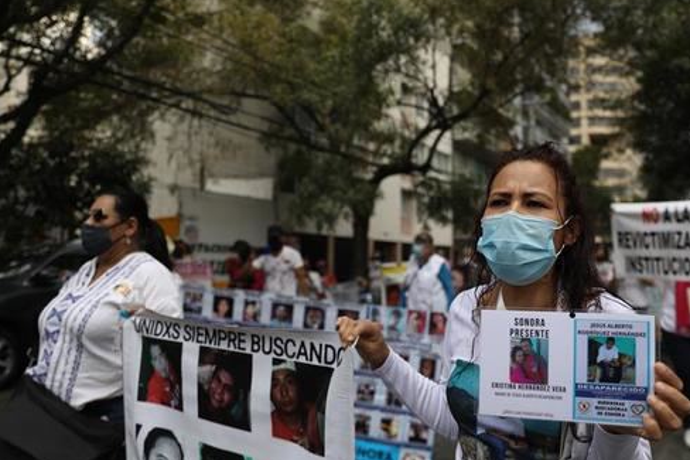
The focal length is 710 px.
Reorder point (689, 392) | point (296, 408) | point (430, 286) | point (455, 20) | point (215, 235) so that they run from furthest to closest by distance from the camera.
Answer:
point (215, 235)
point (455, 20)
point (430, 286)
point (689, 392)
point (296, 408)

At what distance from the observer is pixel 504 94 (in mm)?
17526

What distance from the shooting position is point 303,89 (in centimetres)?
1638

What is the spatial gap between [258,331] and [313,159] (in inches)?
700

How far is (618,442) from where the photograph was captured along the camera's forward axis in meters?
1.48

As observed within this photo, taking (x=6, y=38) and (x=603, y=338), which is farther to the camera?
(x=6, y=38)

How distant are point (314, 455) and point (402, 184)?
94.8 ft

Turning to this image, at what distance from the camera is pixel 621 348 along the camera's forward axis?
1.44m

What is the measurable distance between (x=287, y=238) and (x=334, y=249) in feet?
46.2

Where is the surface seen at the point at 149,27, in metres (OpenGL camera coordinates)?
(-3.42, 3.53, -12.41)

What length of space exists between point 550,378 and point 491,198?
1.96ft

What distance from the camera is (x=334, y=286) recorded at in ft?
46.1

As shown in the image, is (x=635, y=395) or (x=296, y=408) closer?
(x=635, y=395)

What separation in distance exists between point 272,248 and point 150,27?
5.37 meters

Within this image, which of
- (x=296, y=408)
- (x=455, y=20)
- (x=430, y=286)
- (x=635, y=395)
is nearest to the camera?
(x=635, y=395)

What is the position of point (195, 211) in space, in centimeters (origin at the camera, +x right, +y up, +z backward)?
(-395, 48, -1872)

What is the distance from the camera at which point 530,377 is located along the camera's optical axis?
1533 mm

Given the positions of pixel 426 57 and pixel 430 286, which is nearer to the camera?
pixel 430 286

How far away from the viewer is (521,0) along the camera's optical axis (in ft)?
50.0

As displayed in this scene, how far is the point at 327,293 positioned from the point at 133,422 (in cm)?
954

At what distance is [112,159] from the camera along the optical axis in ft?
47.0

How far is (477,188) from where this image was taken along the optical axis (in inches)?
838

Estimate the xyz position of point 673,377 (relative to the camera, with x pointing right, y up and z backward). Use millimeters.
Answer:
(647, -289, -1385)
